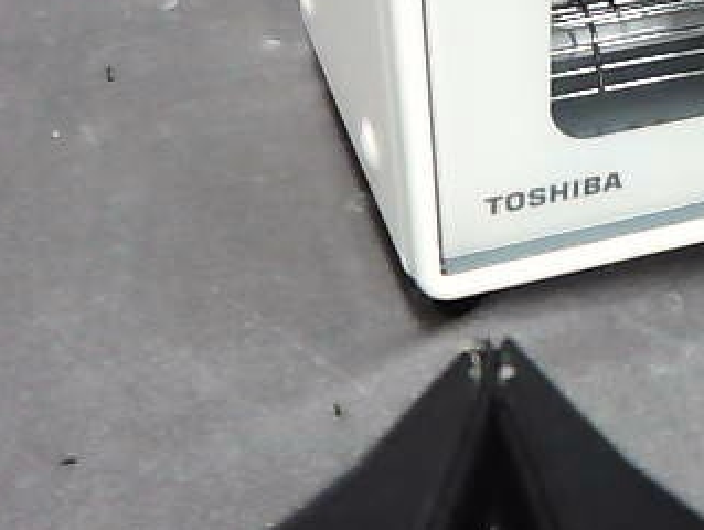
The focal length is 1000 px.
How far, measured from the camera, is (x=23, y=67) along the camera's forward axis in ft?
1.63

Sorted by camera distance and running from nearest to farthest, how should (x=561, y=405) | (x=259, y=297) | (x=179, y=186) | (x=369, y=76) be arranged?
(x=561, y=405), (x=369, y=76), (x=259, y=297), (x=179, y=186)

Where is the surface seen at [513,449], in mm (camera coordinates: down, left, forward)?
(18, -16, 101)

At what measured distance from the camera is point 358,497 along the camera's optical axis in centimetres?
9.2

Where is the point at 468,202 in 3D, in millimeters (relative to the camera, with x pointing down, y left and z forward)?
(-17, -32, 272)

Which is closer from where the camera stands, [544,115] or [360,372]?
[544,115]

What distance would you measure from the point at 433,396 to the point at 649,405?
0.19m

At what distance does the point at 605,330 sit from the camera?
1.016 ft

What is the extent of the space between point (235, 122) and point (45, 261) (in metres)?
0.10

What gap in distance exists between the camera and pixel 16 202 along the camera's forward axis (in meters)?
0.40

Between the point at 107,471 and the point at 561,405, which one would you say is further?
the point at 107,471

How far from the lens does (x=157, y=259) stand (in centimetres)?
36.5

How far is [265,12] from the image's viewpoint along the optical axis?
1.730ft

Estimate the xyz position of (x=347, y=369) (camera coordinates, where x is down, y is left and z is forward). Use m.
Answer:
(0.031, 0.001, 0.310)

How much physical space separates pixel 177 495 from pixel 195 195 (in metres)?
0.14

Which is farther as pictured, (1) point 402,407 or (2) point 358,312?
(2) point 358,312

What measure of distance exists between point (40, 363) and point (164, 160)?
0.12m

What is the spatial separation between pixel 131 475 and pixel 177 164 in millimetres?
159

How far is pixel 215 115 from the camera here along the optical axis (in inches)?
17.45

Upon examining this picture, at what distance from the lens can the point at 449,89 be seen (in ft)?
0.81

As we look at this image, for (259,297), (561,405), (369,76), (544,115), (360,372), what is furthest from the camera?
(259,297)

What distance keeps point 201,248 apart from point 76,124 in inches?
4.61

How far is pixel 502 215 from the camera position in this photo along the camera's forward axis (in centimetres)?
27.8
